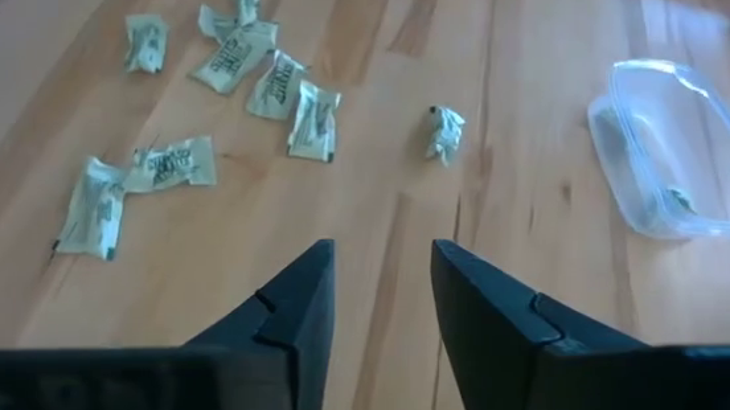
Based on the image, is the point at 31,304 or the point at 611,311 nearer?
the point at 31,304

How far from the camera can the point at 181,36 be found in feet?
1.035

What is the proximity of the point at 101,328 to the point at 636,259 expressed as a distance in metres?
0.350

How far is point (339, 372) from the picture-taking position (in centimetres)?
24.2

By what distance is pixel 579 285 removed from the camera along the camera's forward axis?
299mm

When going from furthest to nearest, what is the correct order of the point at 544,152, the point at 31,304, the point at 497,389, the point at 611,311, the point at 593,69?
the point at 593,69 > the point at 544,152 > the point at 611,311 > the point at 31,304 > the point at 497,389

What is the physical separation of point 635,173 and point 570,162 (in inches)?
1.81

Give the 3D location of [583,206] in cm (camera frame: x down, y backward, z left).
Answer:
(0.1, -32.8, -16.4)

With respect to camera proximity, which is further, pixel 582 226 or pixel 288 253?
pixel 582 226

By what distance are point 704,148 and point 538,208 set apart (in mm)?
188

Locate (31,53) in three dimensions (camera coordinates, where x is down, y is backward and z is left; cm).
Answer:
(-10.4, -28.3, 23.1)

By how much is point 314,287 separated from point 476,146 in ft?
0.910

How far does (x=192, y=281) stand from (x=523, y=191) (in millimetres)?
236

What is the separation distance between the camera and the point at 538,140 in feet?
1.139

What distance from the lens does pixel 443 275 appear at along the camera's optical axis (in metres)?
0.098

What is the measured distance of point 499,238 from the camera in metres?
0.301

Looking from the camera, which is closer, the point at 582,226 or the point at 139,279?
the point at 139,279

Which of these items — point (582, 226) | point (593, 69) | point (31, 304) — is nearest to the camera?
point (31, 304)

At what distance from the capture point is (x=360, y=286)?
26.6 centimetres

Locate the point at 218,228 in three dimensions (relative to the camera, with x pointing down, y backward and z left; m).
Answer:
(0.014, -0.261, 0.090)

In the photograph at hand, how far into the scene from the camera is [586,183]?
33.9cm

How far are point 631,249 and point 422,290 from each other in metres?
0.167

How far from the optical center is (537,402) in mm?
63
